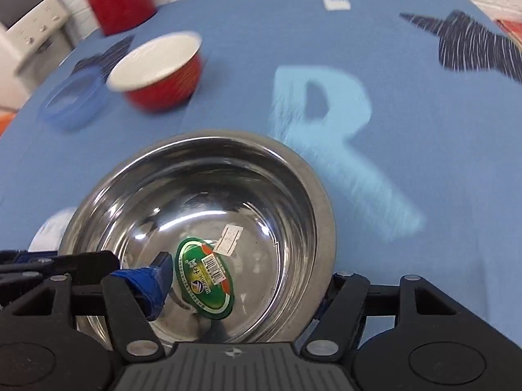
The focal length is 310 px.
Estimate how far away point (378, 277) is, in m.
0.170
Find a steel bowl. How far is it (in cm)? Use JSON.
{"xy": [203, 183], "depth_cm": 17.9}
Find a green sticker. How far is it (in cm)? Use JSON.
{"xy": [204, 281], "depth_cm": 14.2}
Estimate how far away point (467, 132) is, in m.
0.212
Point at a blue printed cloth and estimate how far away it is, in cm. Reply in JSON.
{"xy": [441, 162], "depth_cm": 20.4}
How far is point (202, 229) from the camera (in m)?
0.175
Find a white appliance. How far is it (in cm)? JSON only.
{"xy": [1, 23], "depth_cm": 47.4}
